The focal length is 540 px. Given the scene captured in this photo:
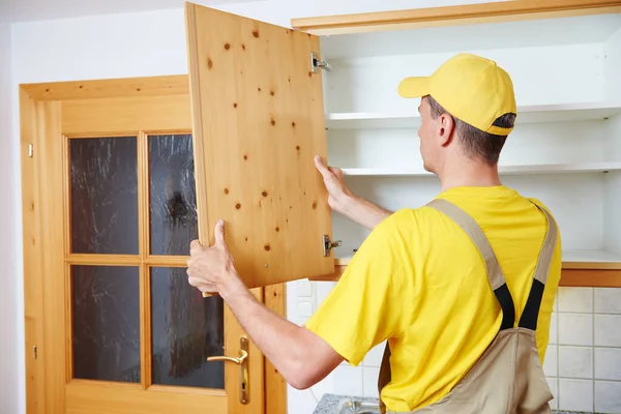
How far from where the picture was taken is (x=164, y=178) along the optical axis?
2193 mm

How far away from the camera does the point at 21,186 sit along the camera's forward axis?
2293 millimetres

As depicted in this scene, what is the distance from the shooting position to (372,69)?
6.28 ft

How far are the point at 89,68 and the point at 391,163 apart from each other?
4.28 ft

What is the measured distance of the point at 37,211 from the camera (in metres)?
2.29

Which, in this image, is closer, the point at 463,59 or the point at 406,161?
the point at 463,59

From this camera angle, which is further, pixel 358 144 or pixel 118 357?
pixel 118 357

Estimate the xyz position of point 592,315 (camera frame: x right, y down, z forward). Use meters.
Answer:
(0.96, 0.37, 1.84)

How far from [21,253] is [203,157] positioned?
60.0 inches

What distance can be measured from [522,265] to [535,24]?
0.89 m

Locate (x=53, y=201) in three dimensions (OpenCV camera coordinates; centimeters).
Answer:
(-109, -2, 230)

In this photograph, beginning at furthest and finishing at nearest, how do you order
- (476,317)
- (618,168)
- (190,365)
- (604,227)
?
(190,365)
(604,227)
(618,168)
(476,317)

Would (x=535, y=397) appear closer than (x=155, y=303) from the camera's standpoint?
Yes

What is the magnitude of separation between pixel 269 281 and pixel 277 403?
3.03ft

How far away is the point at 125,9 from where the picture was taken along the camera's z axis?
2156mm

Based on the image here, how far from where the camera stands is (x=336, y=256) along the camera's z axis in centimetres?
170

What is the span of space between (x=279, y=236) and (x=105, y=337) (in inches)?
51.7

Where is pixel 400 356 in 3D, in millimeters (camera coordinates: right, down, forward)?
(174, 290, 1051)

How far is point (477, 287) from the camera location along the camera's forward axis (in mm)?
991

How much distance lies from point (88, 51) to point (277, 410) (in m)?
1.63

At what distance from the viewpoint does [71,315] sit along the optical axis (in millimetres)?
2318

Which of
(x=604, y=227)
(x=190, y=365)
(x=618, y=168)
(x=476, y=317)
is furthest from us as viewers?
(x=190, y=365)

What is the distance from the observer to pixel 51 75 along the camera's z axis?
2266mm
